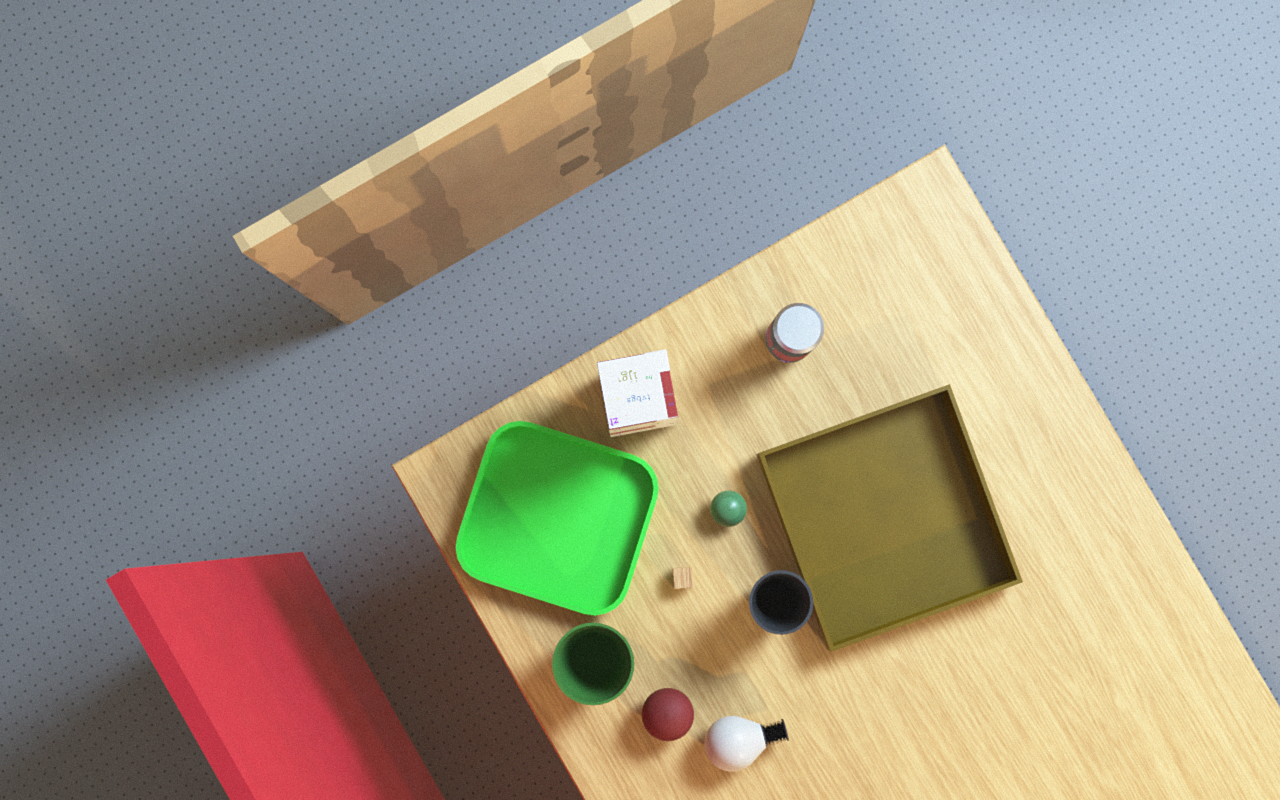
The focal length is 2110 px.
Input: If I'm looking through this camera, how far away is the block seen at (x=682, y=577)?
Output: 228cm
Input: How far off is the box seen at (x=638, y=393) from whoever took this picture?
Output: 212cm
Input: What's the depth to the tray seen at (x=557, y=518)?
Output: 230cm
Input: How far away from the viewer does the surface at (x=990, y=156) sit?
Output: 299cm
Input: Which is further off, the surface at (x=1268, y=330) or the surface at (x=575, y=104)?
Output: the surface at (x=1268, y=330)
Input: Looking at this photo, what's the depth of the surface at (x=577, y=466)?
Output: 230cm
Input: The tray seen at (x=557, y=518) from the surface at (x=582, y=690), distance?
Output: 19cm
